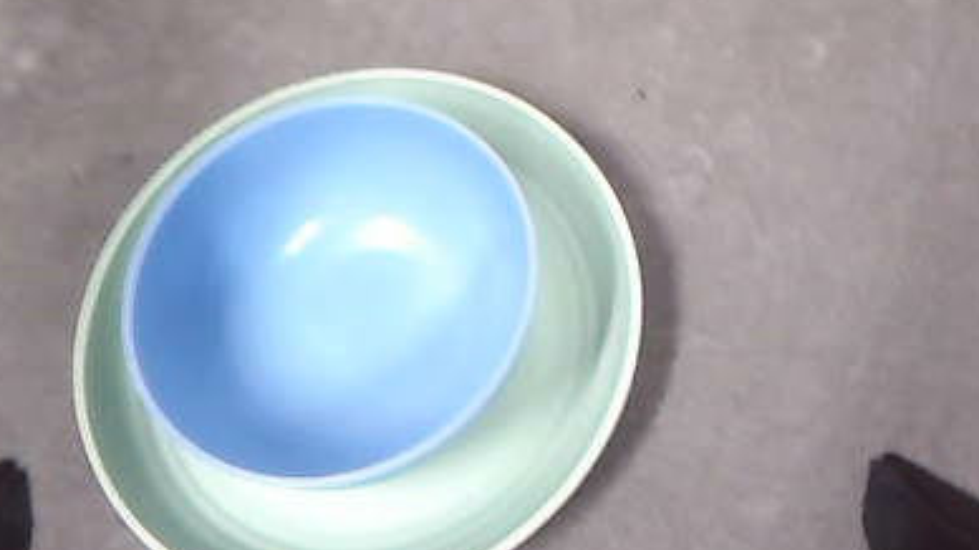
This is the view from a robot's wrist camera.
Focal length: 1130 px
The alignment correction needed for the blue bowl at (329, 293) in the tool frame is 4.4 centimeters left and 10.7 centimeters down.
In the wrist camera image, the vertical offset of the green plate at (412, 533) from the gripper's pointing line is 16.0 centimeters down.
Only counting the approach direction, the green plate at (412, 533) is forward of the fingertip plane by 20.8 centimeters.
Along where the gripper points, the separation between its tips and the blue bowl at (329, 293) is 28.1 centimeters.
